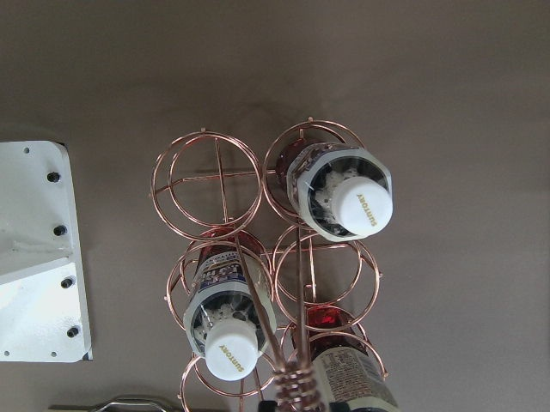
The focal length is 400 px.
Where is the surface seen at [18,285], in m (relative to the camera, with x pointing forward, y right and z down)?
(0.467, -0.301, 0.090)

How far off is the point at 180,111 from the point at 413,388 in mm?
410

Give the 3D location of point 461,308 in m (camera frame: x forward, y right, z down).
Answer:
(0.443, 0.206, 0.111)

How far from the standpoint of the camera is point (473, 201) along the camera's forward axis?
42.2cm

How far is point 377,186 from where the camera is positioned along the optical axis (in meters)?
0.234

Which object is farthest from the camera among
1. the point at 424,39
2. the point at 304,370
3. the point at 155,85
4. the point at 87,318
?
the point at 87,318

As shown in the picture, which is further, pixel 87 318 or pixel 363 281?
pixel 87 318

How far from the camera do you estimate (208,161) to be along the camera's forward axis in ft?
1.433

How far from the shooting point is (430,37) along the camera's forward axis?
0.398 m

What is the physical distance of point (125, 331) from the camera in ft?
1.575

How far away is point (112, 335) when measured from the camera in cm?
48.2

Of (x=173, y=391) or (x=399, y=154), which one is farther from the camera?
(x=173, y=391)

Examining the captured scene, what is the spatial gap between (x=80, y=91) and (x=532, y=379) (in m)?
0.598

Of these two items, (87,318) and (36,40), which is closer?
(36,40)

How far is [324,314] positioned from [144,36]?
352mm

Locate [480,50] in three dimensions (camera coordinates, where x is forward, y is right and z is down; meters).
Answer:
(0.396, 0.204, -0.157)

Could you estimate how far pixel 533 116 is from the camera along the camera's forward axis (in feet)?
1.322

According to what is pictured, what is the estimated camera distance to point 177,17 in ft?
1.357

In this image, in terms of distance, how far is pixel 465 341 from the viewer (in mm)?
449

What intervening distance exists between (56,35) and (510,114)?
481mm

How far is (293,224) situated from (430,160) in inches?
6.24

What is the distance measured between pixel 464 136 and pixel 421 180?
6.1 cm

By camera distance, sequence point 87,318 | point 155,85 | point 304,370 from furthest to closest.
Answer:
1. point 87,318
2. point 155,85
3. point 304,370
